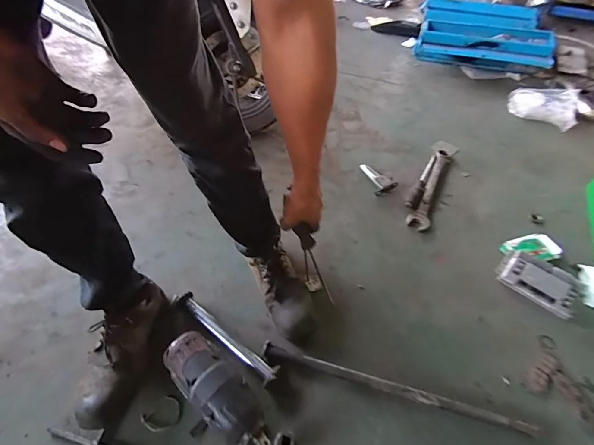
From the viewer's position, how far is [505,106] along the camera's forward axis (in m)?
1.338

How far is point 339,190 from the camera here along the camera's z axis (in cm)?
101.6

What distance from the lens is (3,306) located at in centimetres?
72.5

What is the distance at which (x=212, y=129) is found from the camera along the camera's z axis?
435 mm

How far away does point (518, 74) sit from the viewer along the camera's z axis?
1.514 metres

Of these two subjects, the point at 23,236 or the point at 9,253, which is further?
the point at 9,253

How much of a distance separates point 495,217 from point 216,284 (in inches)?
31.39

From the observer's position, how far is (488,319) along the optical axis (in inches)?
29.49

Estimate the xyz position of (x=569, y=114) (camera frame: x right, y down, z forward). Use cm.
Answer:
(103.4, -40.9, 126.7)

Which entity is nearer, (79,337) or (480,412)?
(480,412)

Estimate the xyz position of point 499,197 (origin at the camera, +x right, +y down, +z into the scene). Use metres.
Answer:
(0.621, -0.078, 1.019)

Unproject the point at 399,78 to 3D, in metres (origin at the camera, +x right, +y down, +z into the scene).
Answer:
(0.461, -0.651, 1.488)

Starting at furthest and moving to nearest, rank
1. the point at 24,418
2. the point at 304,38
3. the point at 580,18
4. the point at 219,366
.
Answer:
the point at 580,18
the point at 24,418
the point at 219,366
the point at 304,38

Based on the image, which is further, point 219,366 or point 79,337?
point 79,337

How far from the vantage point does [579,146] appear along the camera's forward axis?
116.4cm

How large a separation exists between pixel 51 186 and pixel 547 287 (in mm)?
993

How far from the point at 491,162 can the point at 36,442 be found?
4.618 feet

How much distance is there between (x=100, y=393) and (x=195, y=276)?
31.4 centimetres

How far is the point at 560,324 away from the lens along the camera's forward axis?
2.458 ft

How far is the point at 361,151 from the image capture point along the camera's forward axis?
1.160 meters

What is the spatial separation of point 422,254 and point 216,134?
0.654 m

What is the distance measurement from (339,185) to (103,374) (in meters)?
0.762

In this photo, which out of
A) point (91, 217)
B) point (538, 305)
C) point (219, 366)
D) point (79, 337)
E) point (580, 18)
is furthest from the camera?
point (580, 18)
